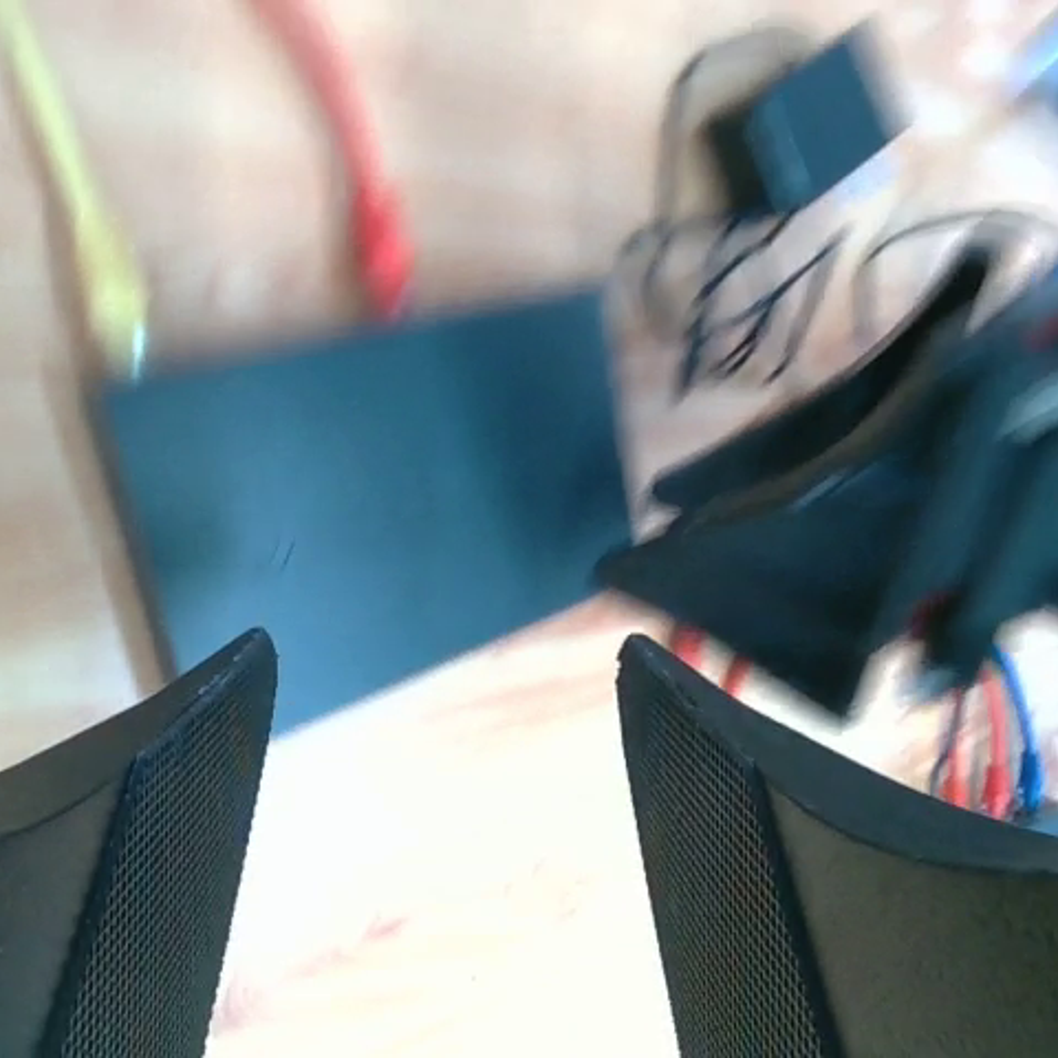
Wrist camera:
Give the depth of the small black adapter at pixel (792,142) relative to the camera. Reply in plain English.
In this image, the depth of the small black adapter at pixel (792,142) is roughly 30.0 cm.
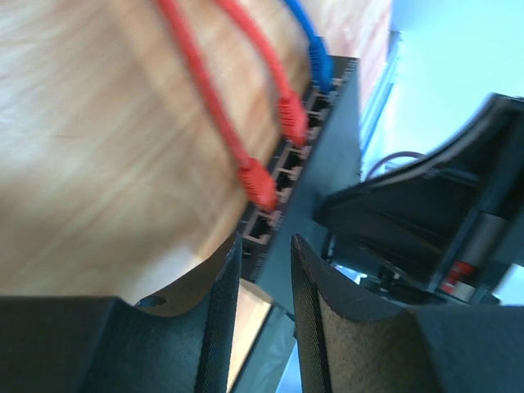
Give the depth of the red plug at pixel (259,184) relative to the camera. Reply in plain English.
In this image, the depth of the red plug at pixel (259,184) is roughly 15.3 cm.
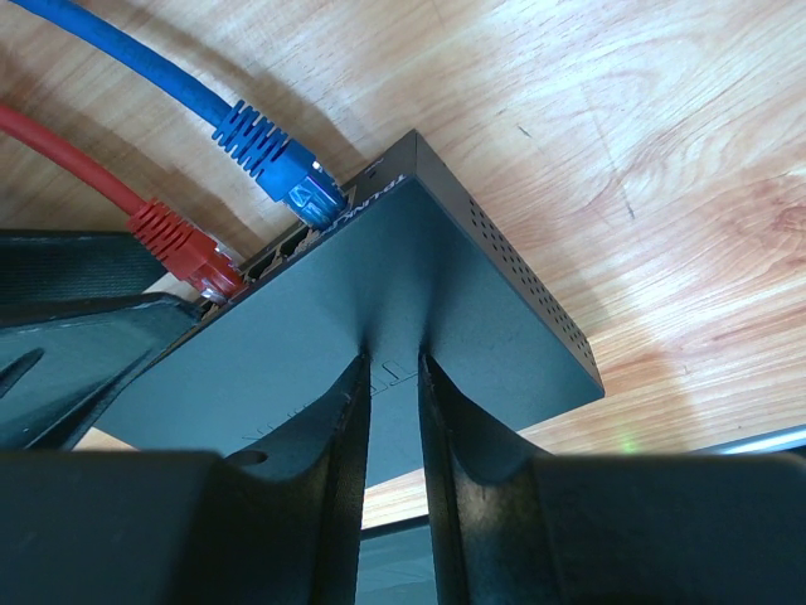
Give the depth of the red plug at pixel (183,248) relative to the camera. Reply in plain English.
In this image, the depth of the red plug at pixel (183,248) is roughly 13.2 cm.
